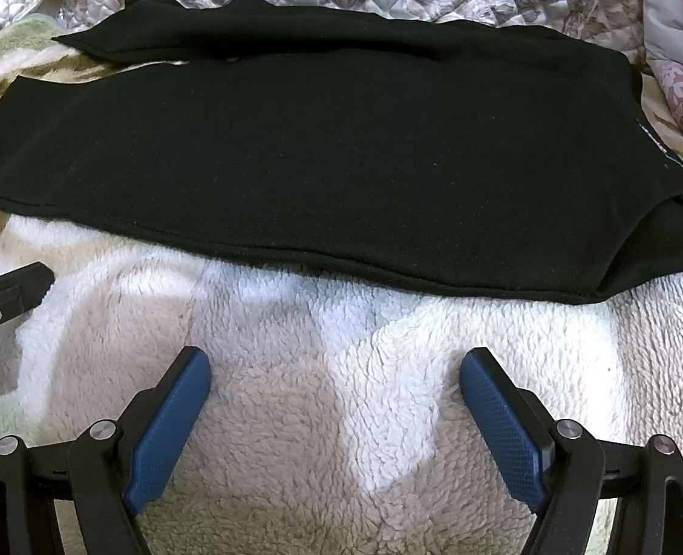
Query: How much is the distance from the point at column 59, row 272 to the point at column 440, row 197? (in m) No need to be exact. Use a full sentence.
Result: The estimated distance from the point at column 440, row 197 to the point at column 59, row 272 is 0.17 meters.
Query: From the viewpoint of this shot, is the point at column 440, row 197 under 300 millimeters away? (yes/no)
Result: Yes
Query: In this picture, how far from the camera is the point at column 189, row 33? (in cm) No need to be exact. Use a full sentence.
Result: The depth of the point at column 189, row 33 is 25 centimeters.
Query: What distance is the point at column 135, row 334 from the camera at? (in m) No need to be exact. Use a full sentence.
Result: The depth of the point at column 135, row 334 is 0.12 meters.
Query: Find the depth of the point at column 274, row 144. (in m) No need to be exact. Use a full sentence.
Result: The estimated depth of the point at column 274, row 144 from the camera is 0.17 meters.
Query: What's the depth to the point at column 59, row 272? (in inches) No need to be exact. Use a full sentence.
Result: The point at column 59, row 272 is at a depth of 5 inches.
